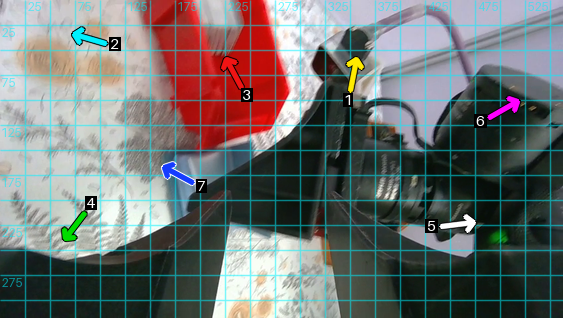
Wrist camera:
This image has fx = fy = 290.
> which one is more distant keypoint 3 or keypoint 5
keypoint 3
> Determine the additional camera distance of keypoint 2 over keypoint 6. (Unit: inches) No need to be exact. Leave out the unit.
4
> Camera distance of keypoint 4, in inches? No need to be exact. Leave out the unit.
9
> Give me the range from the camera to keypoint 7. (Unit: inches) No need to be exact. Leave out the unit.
12
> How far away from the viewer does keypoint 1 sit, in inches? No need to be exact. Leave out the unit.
8
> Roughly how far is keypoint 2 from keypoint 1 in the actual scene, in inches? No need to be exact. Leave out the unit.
10
